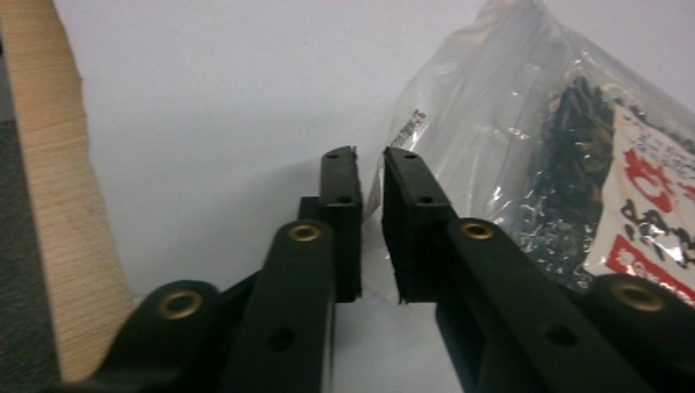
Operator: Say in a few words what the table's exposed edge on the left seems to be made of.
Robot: Light wood or wood-effect board
Operator: how far is it the bag near column 576, row 156 to point column 90, row 54
Use inches. Format: JSON
Robot: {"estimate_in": 6.5}
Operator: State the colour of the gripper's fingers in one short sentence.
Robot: The gripper's fingers are black.
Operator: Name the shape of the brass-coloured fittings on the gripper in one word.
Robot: Round
Operator: Is the bag near column 576, row 156 nearer to the point the photo was taken from than point column 515, row 58? Format: JSON
Robot: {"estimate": true}
